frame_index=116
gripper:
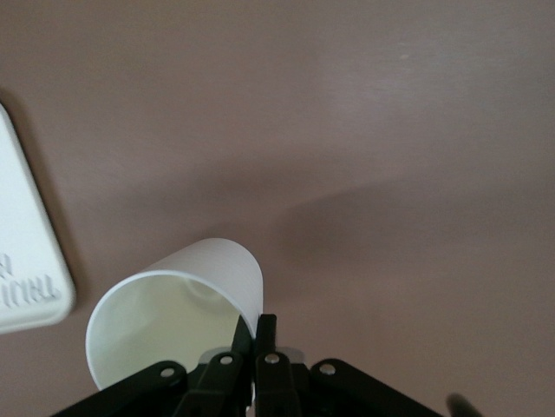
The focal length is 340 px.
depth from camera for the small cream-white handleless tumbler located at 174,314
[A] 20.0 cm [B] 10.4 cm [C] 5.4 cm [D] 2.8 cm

A

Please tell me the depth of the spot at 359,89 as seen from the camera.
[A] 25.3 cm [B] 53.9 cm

A

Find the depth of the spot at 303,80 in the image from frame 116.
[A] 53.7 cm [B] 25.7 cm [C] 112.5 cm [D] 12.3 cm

B

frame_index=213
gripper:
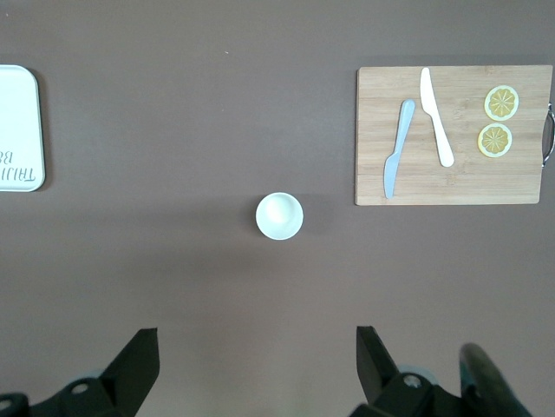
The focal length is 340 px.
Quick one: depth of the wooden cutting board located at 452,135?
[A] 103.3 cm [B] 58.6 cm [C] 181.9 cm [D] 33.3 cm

B

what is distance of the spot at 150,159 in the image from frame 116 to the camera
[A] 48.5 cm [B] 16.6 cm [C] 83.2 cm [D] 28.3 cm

D

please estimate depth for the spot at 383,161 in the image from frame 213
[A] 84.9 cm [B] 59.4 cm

B

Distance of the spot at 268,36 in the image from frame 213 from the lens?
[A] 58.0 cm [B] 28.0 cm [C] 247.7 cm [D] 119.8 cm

A

